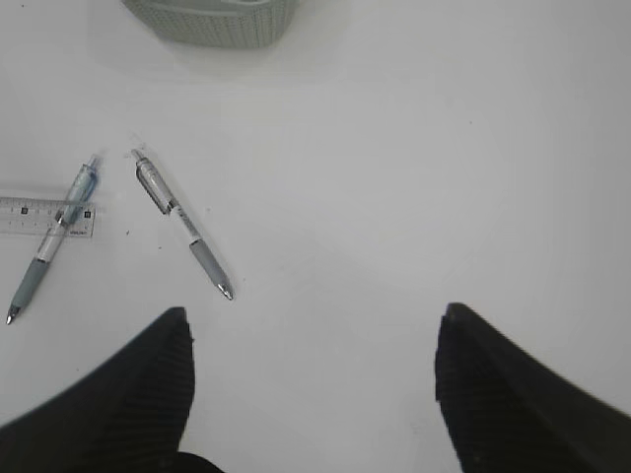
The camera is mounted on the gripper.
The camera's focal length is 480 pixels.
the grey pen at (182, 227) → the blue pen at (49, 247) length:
11 cm
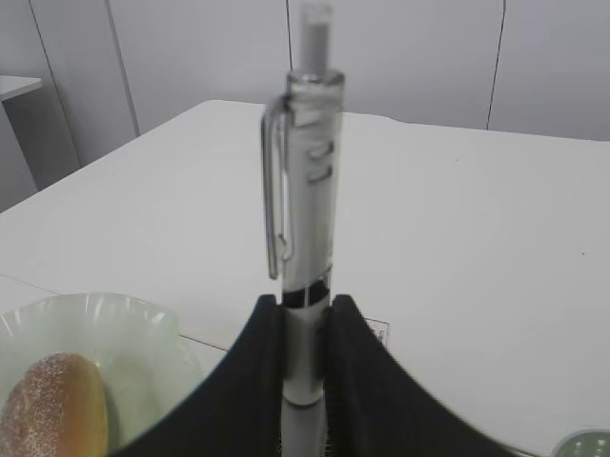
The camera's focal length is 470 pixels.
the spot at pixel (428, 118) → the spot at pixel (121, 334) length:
75 cm
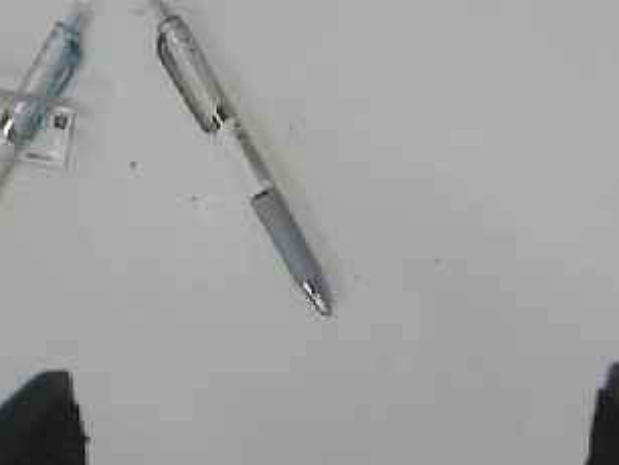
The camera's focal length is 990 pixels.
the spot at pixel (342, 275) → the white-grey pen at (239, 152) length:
7 cm
